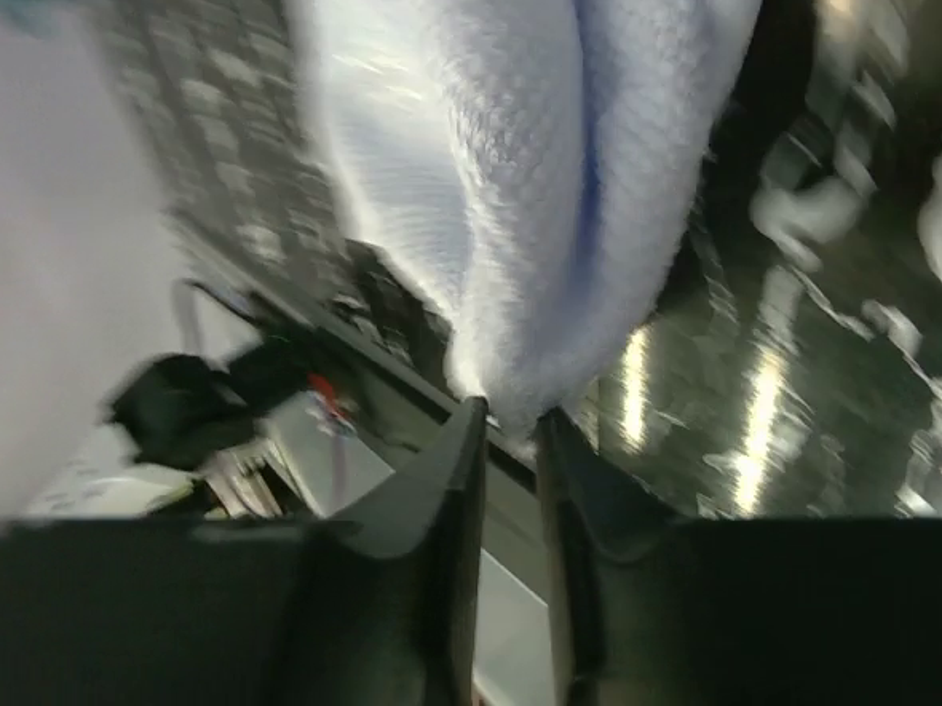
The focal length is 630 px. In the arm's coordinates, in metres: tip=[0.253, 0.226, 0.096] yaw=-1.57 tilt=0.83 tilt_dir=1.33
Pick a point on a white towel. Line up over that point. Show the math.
White towel: pixel (516, 98)
Spot straight below the gripper: (722, 260)
Gap right in the picture ≈ -0.014 m
Gap up in the picture ≈ 0.067 m
Picture right, in the arm's axes = (cos(yaw), sin(yaw)) = (cos(-1.57), sin(-1.57)) = (0.001, -1.000)
Picture up, in the arm's axes = (-sin(yaw), cos(yaw)) = (1.000, 0.001)
Move = gap right × picture right + gap up × picture up = -0.014 × (0.001, -1.000) + 0.067 × (1.000, 0.001) = (0.067, 0.014) m
Target = tip + move = (0.253, 0.226) + (0.067, 0.014) = (0.320, 0.240) m
Length of the move = √(0.067² + 0.014²) = 0.068 m
Lined up to begin with (within 0.02 m)? 0.068 ≥ 0.02, so no
